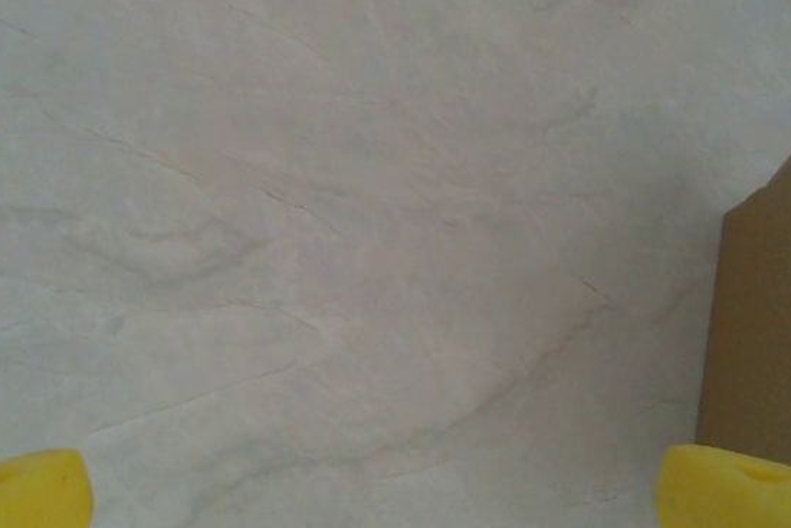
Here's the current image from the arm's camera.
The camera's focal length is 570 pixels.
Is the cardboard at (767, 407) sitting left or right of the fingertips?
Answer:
right
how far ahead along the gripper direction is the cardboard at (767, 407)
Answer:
approx. 128 mm
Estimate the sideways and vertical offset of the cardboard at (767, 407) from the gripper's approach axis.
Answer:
right: 178 mm, then down: 94 mm
